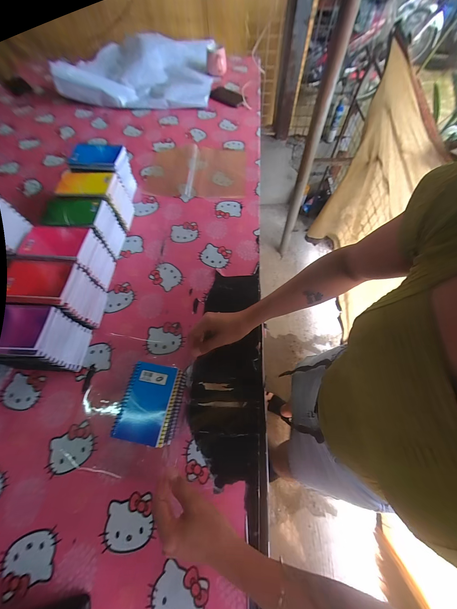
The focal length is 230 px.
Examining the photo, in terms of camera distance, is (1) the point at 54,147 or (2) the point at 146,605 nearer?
(2) the point at 146,605

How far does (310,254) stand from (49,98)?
1694mm

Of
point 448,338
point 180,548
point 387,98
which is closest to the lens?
point 448,338

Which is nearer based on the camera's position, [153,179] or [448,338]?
[448,338]

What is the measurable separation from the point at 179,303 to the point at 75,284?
0.215m

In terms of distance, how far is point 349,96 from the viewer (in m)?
1.574

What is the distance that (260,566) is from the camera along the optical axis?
27.0 cm

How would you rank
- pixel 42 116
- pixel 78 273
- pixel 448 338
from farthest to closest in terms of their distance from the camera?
1. pixel 42 116
2. pixel 78 273
3. pixel 448 338

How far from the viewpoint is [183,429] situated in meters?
0.435

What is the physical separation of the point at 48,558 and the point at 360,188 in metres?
1.790

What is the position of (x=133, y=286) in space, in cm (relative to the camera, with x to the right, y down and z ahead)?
(-24.2, -4.4, 59.1)

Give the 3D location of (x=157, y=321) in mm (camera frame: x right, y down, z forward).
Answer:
(-167, 41, 542)

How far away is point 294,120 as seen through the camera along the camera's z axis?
1.681 m

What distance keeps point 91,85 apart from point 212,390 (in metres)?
1.271

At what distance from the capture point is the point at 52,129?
95.1 centimetres

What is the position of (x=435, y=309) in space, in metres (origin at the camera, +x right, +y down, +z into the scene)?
(0.172, 0.005, 0.190)

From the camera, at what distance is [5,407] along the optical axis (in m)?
0.466

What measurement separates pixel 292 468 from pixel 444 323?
591 mm

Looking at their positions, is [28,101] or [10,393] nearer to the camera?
[10,393]

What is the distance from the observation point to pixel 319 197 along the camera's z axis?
6.448ft

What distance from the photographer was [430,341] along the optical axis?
18.8 cm

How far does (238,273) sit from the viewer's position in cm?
59.8

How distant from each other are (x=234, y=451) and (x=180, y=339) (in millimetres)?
248
